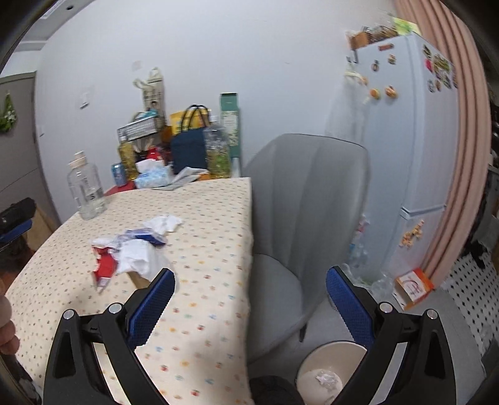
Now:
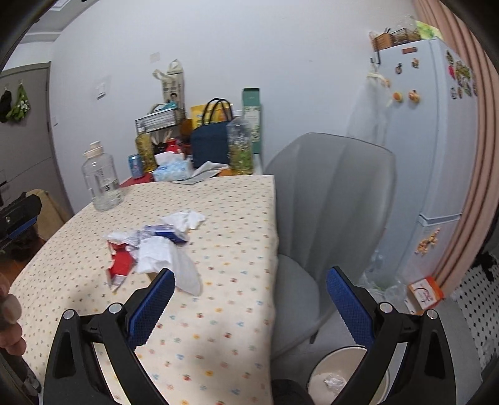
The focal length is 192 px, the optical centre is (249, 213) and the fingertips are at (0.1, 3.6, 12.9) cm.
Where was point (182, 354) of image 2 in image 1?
[160, 346]
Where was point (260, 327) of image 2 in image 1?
[232, 320]
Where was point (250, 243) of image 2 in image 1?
[224, 242]
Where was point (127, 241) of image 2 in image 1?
[110, 245]
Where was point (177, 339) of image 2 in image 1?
[156, 332]
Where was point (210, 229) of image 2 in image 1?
[187, 231]
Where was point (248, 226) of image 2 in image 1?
[222, 226]
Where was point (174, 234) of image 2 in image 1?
[152, 236]
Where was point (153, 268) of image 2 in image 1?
[131, 267]
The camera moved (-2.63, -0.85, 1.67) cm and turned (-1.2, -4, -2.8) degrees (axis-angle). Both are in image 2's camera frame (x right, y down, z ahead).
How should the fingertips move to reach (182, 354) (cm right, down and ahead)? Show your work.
Same point in image 1: (160, 346)
Lens distortion: noticeable, but triangulation still works here
Without the rotation = (160, 346) rotated by (1.2, 4, 2.8) degrees = (171, 332)
Shift in y = 332 − 354 = -22 px
Pixels from centre = 332 − 213 = 119 px
Depth = (focal length × move down − pixels from centre × move ahead) ÷ shift = (192 × (-0.85) − 119 × 1.67) ÷ (-22) = (-163.2 − 198.73) ÷ (-22) = -361.93 ÷ (-22) = 16.5 cm
Right of the camera ≈ -7.6 cm
Down from the camera ≈ 16.0 cm
From the fingertips = (right, down, depth) − fingertips = (-7.6, 16.0, 16.5) − (0.1, 3.6, 12.9) = (-7.7, 12.4, 3.6) cm
Between the fingers? no
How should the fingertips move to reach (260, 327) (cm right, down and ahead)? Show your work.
Same point in image 1: (232, 320)
Lens distortion: too large to triangulate
Depth by eye ≈ 20.2 cm
Right of the camera ≈ 1.4 cm
Down from the camera ≈ 13.8 cm
From the fingertips = (right, down, depth) − fingertips = (1.4, 13.8, 20.2) − (0.1, 3.6, 12.9) = (1.3, 10.2, 7.3) cm
Between the fingers? no
